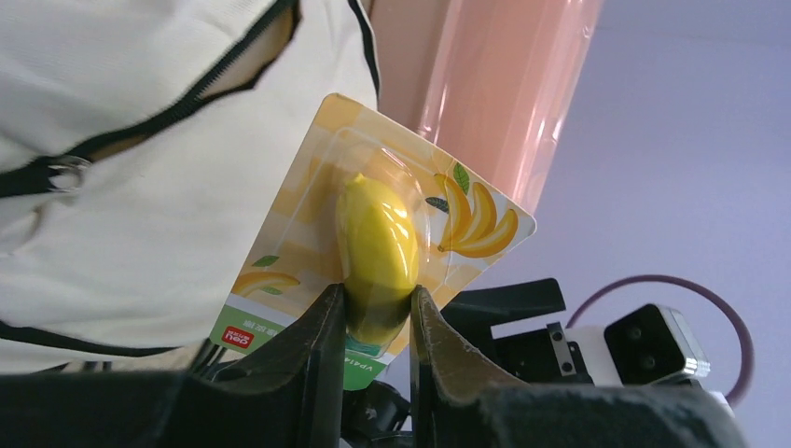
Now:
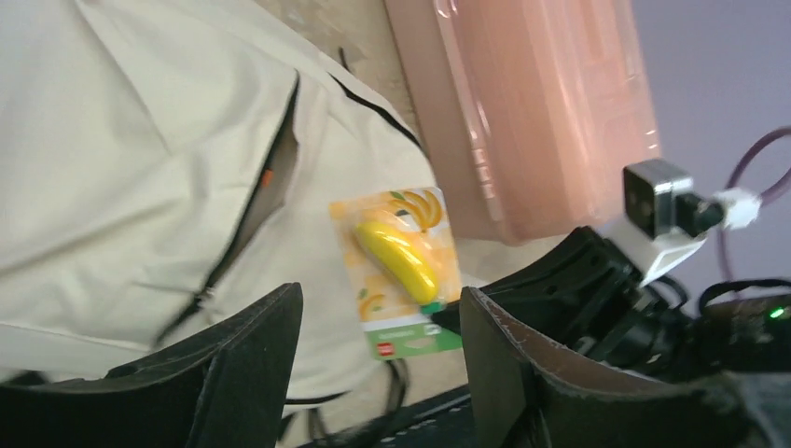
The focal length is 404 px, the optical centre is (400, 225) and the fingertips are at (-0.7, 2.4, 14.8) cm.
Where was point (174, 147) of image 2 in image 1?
out of view
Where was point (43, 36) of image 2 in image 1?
out of view
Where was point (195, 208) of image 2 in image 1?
[145, 20]
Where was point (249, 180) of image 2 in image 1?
[238, 30]
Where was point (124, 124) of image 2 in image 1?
out of view
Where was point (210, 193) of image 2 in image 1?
[179, 12]
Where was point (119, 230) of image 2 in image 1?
out of view
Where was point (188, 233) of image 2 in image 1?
[108, 55]
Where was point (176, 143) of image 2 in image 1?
out of view
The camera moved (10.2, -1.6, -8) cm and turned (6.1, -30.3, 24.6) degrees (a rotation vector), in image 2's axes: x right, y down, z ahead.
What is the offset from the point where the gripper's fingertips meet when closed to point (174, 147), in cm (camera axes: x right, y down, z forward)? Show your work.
Match in image 1: out of view, so can't triangulate
Estimated depth ~ 25.5 cm
Right of the camera ~ -14.4 cm
Down from the camera ~ -5.0 cm
From the fingertips = (right, down, depth) - fingertips = (-14.4, -5.0, 25.5) - (-0.7, 2.4, 14.8) = (-13.7, -7.4, 10.7) cm
Would the fingertips close on that exact spot? no
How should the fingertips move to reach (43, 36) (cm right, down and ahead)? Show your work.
Match in image 1: out of view, so can't triangulate
Estimated depth ~ 24.3 cm
Right of the camera ~ -21.8 cm
Down from the camera ~ -11.5 cm
From the fingertips = (right, down, depth) - fingertips = (-21.8, -11.5, 24.3) - (-0.7, 2.4, 14.8) = (-21.1, -13.9, 9.5) cm
Would the fingertips close on that exact spot? no
